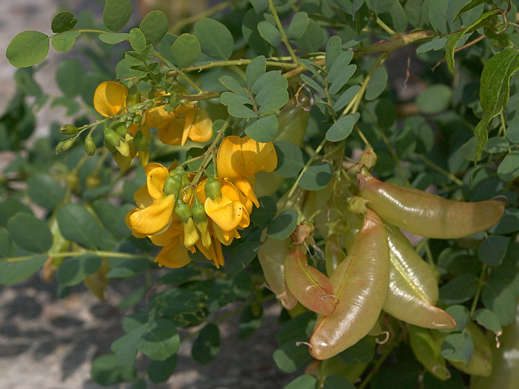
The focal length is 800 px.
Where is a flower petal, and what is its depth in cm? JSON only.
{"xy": [154, 216], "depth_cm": 30.0}
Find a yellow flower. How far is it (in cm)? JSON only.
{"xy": [245, 161], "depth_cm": 31.6}
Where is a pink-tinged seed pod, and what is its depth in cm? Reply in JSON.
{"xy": [355, 291], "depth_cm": 33.2}
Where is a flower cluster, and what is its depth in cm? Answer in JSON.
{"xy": [201, 203], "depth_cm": 30.3}
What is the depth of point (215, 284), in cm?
43.6
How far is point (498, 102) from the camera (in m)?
0.291
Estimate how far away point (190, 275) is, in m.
0.441
